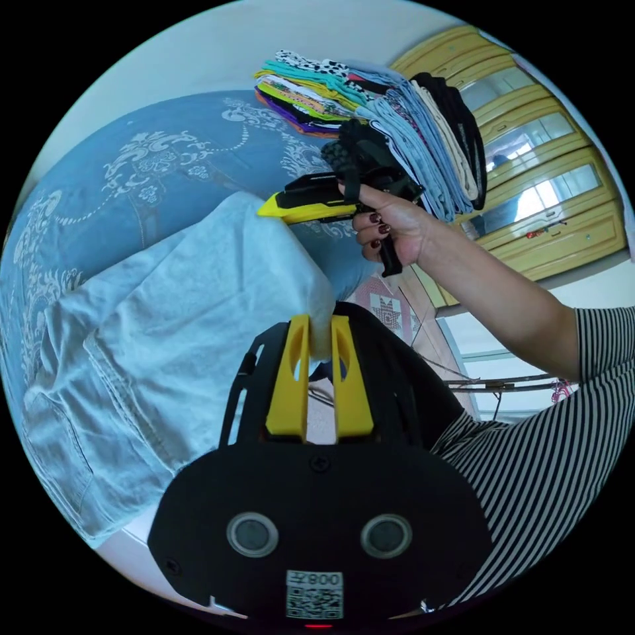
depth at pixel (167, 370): 19.2 centimetres
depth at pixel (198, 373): 20.7 centimetres
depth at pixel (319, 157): 47.5 centimetres
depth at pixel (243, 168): 33.7 centimetres
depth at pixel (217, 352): 22.7 centimetres
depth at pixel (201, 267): 22.9 centimetres
